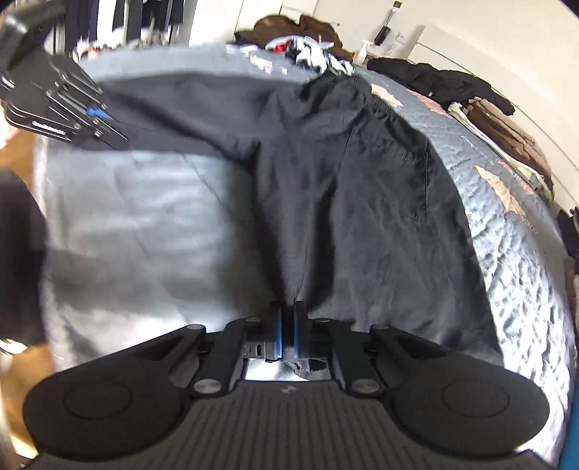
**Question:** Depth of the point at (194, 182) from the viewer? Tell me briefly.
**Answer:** Depth: 0.238m.

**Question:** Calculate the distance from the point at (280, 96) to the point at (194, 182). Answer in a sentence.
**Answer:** The distance is about 0.217m.

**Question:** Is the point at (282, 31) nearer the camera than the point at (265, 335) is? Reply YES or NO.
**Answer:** NO.

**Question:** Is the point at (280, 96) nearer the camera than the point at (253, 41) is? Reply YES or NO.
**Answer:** YES.

